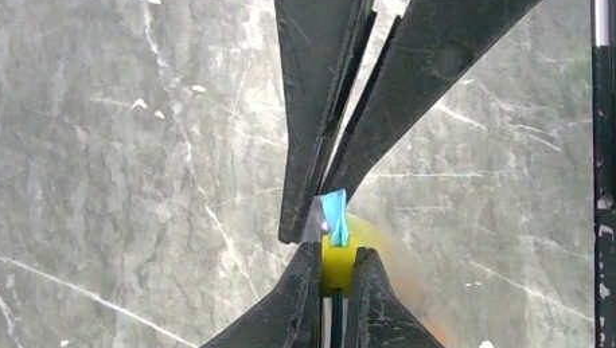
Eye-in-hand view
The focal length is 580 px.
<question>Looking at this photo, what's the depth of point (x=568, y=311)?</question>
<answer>371 millimeters</answer>
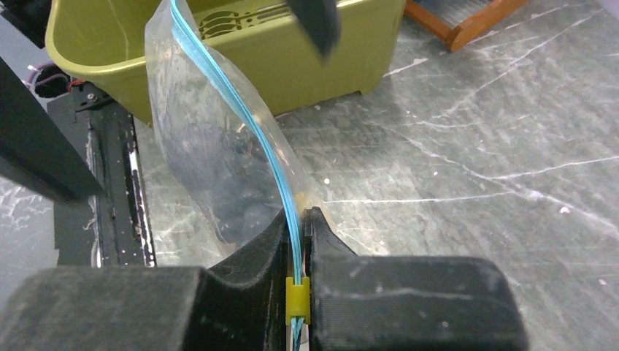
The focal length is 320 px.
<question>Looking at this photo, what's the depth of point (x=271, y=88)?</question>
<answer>366 millimeters</answer>
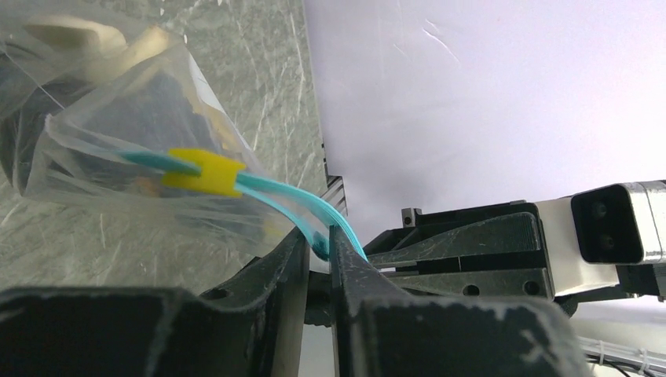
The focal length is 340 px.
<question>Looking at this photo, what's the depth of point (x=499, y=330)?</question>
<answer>32 millimeters</answer>
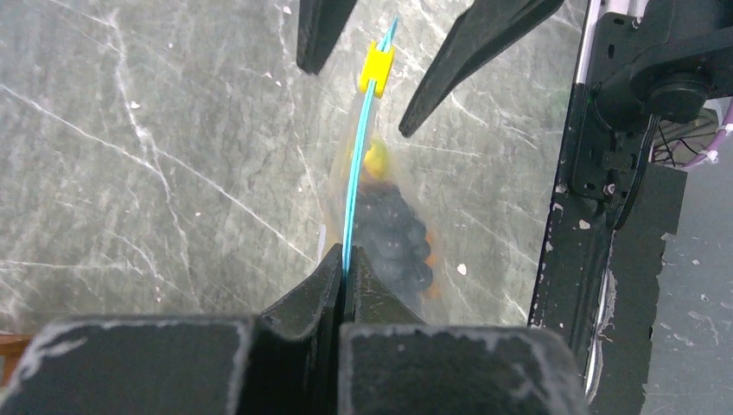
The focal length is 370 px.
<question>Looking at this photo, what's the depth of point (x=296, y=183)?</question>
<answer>385 millimeters</answer>
